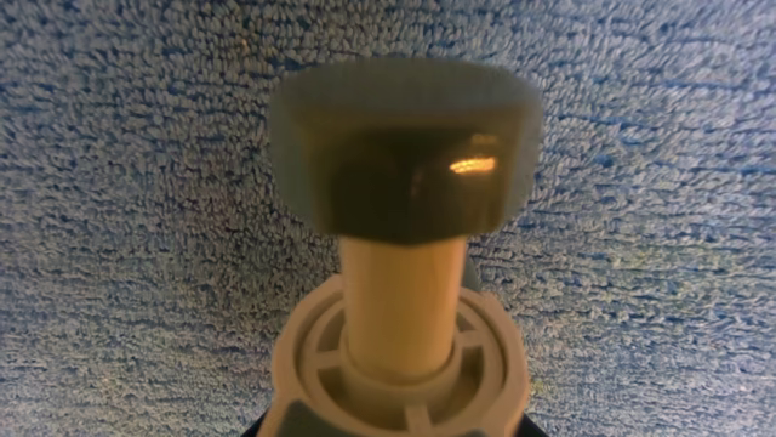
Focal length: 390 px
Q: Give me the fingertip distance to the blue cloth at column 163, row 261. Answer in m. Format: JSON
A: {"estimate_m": 0.063}
